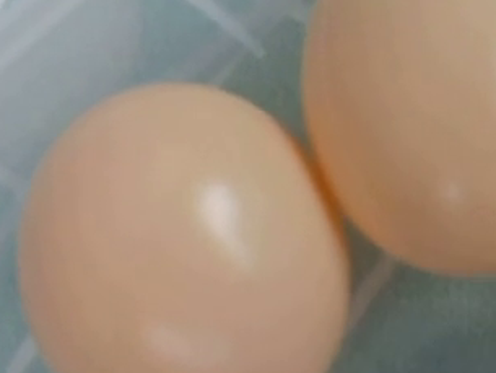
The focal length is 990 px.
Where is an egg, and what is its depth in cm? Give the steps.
Position in the image: (184, 259)
Edges: (32, 333), (327, 204)
Size in the image = sqrt((327 - 32)^2 + (333 - 204)^2) = 322 px
Real size ≈ 4.4 cm
Depth = focal length * real size / size in the image = 990 * 4.4 / 322 = 13.5 cm
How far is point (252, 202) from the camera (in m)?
0.132
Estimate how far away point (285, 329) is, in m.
0.132
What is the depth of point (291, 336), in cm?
13.3
